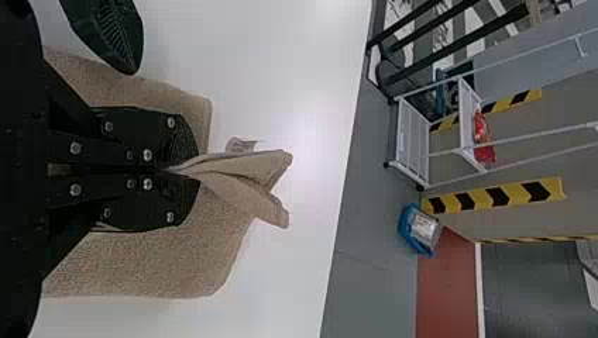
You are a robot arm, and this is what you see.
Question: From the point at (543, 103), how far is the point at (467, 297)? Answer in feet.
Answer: 4.9 feet

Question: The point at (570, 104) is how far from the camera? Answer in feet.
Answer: Its depth is about 5.5 feet.

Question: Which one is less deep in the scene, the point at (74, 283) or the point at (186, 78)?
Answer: It looks like the point at (74, 283) is nearer.

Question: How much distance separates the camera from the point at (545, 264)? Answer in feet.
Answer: Close to 12.4 feet.

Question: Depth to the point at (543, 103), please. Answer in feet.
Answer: 5.9 feet or so.

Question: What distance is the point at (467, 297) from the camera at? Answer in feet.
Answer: Roughly 7.7 feet from the viewpoint.

